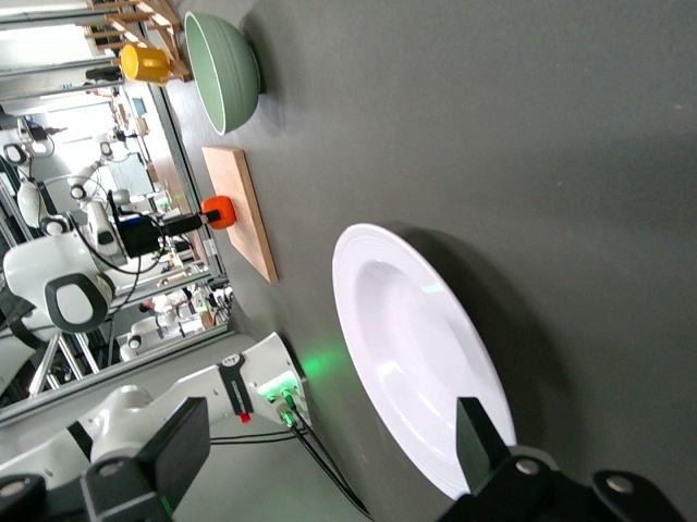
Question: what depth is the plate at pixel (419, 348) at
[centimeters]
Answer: I'd say 34.6cm.

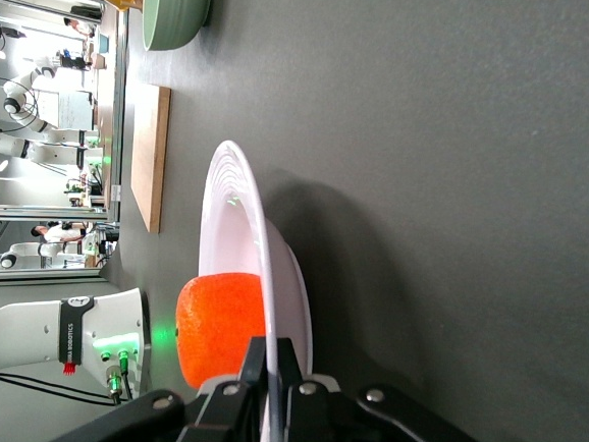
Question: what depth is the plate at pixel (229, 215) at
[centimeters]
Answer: I'd say 25.2cm.

